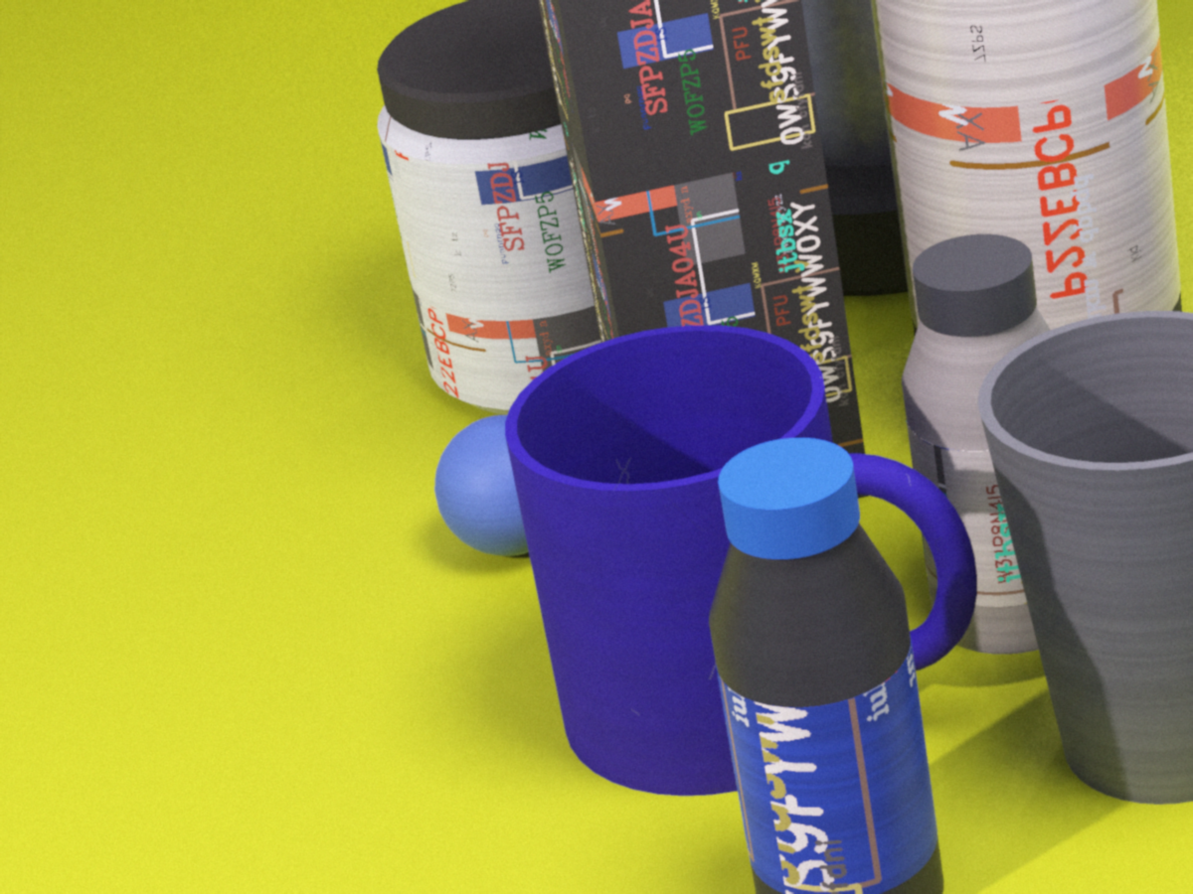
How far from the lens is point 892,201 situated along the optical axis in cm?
104.0

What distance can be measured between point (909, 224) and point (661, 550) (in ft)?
0.539

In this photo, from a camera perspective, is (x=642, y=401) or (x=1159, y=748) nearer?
(x=1159, y=748)

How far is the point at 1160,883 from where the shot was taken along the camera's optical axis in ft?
2.590

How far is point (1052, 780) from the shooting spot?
0.830 meters

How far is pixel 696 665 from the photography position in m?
0.828

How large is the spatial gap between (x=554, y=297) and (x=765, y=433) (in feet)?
0.469

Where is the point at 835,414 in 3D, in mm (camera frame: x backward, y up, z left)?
(-942, 9, -67)

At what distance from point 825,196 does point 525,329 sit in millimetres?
131

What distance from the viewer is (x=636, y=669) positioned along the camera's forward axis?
2.730 feet

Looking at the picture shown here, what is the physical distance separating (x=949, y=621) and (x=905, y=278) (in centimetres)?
24.1

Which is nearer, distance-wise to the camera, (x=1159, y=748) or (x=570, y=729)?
(x=1159, y=748)

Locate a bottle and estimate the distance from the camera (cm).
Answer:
[819, 683], 74.8 cm

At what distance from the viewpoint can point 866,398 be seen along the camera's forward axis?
1.005m

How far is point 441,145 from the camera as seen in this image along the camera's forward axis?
985mm

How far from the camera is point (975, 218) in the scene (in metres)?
0.909

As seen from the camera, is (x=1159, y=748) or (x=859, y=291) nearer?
(x=1159, y=748)

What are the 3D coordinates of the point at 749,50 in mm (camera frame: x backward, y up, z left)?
(-885, 104, -40)
